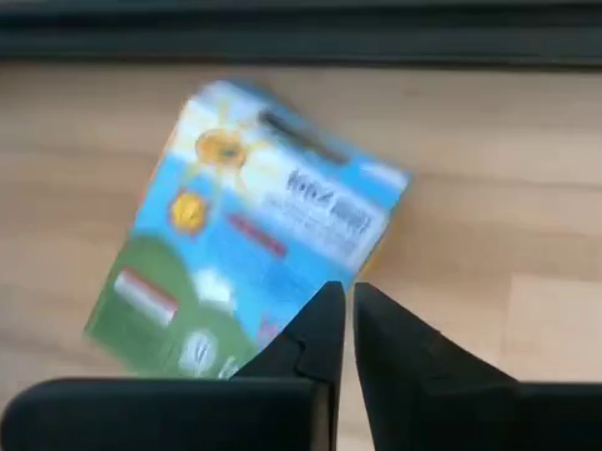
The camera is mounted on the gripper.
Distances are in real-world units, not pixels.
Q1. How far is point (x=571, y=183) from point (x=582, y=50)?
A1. Approx. 3.8 centimetres.

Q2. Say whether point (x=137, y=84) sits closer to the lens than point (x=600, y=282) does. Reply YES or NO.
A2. NO.

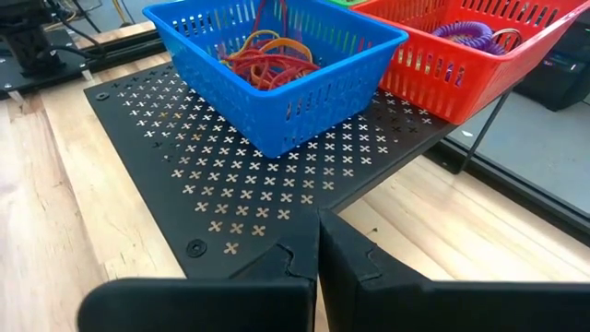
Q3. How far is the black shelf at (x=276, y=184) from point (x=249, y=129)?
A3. Approx. 3.7 centimetres.

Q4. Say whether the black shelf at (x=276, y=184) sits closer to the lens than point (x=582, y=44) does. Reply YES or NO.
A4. YES.

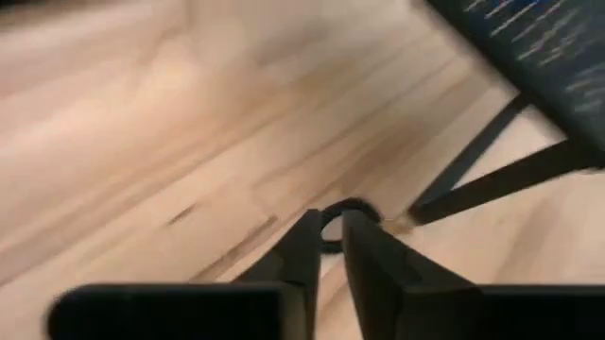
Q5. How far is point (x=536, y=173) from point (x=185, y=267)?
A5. Approx. 19.9 centimetres.

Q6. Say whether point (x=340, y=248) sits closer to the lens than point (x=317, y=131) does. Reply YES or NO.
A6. YES.

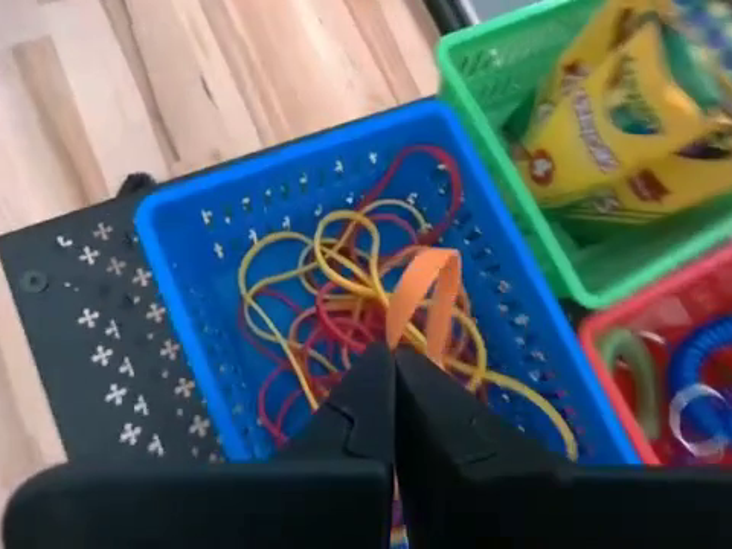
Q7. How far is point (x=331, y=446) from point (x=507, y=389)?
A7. Approx. 14.0 centimetres.

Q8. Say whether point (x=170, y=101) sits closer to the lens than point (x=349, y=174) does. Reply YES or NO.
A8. NO.

